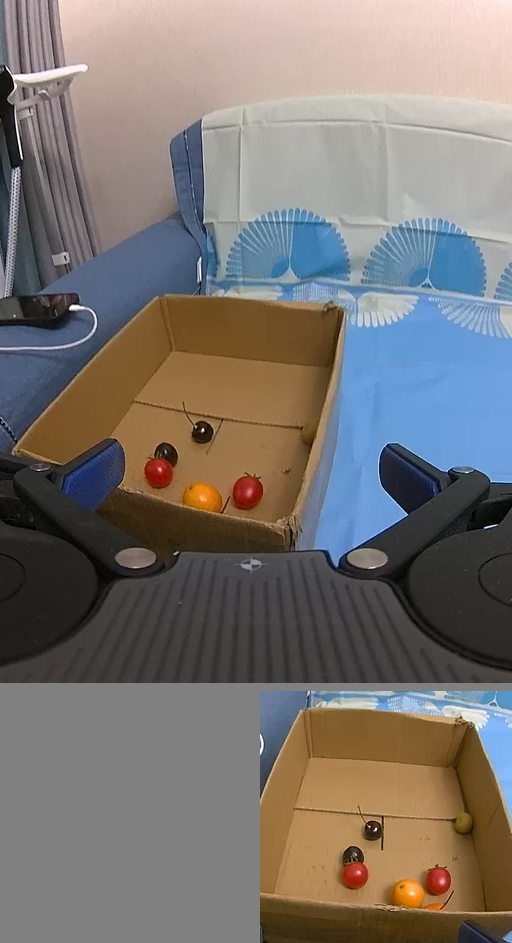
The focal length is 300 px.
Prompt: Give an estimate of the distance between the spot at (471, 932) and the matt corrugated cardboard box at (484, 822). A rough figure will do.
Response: My estimate is 30 cm.

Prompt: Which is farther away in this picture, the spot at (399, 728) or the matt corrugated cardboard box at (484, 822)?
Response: The spot at (399, 728), it's more distant.

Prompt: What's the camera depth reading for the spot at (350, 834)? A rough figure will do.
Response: Maybe 42 cm.

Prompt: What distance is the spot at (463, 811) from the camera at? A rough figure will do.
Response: It's 47 cm away.

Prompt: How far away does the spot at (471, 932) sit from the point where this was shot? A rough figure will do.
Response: About 12 cm.

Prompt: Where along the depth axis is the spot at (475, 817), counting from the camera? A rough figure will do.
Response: Depth: 43 cm.

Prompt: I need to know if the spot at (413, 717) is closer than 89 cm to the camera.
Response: yep

